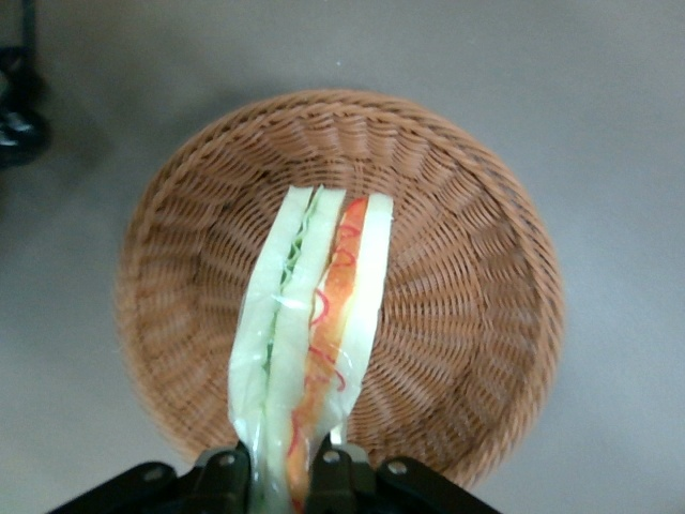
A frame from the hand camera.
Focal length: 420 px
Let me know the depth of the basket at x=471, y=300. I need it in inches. Looks like 11.7 in.
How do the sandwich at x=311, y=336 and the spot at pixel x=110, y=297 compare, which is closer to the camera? Should be the sandwich at x=311, y=336.
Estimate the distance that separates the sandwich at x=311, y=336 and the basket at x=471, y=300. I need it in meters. My estimate is 0.184 m.
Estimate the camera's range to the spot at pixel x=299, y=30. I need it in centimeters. Close to 28.9 cm.
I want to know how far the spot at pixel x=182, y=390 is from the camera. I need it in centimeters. Approximately 31.0 cm.
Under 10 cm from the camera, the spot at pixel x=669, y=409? no
